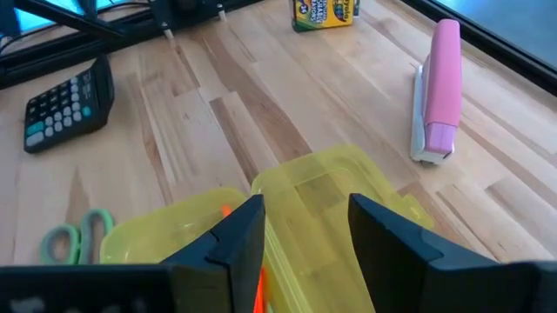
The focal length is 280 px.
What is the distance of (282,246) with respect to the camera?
0.290 m

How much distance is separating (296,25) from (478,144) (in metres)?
0.342

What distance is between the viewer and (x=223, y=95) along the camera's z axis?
1.401ft

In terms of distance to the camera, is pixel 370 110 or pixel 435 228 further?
pixel 370 110

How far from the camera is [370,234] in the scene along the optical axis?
84 millimetres

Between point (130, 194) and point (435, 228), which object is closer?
point (435, 228)

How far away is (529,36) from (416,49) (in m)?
0.163

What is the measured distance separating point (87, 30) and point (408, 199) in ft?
1.887

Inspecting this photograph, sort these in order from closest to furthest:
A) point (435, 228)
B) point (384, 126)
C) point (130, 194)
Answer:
point (435, 228)
point (130, 194)
point (384, 126)

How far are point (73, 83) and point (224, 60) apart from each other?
0.768 ft

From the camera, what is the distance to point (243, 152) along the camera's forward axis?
1.188 feet

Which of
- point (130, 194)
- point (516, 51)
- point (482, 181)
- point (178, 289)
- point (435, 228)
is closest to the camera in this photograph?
point (178, 289)

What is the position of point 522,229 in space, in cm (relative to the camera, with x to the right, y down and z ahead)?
(23.9, 7.3, 28.0)

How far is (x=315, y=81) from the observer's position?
428 mm

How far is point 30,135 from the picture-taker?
15.33 inches

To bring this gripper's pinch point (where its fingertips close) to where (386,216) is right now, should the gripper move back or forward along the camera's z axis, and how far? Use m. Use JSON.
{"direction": "back", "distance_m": 0.025}

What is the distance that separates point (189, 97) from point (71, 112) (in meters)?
0.163

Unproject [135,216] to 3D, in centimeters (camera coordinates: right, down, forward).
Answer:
(-17.1, 6.8, 32.3)

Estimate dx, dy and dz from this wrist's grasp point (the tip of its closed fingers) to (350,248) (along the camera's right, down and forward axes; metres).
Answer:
(0.056, 0.073, 0.175)

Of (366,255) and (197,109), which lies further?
(197,109)

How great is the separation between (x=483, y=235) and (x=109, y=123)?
0.492 metres

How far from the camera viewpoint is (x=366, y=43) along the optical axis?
0.469m

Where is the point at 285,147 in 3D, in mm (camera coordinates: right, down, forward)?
(3, -13, 362)

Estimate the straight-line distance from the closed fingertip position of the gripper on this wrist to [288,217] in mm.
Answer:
204

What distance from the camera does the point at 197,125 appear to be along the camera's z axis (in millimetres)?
395

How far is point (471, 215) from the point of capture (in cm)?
29.3

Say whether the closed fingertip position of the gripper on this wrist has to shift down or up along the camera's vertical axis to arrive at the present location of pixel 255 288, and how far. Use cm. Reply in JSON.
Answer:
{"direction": "down", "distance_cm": 2.2}
